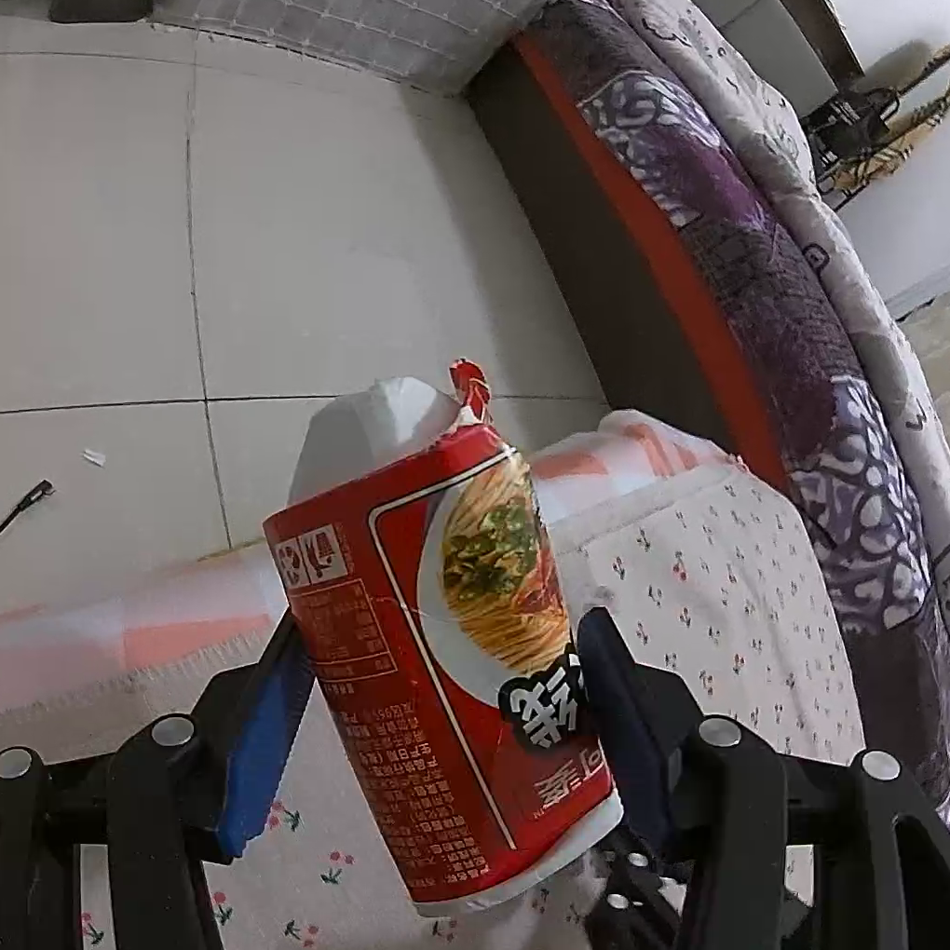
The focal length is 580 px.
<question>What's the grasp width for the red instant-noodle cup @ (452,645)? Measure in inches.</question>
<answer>1.8 inches or so.</answer>
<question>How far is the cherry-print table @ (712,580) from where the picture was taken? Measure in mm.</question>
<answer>370 millimeters from the camera.</answer>
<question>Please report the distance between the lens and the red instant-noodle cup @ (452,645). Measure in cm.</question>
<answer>Looks like 9.0 centimeters.</answer>
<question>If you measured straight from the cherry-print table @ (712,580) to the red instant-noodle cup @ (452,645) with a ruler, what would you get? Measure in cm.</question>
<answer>About 33.8 centimeters apart.</answer>
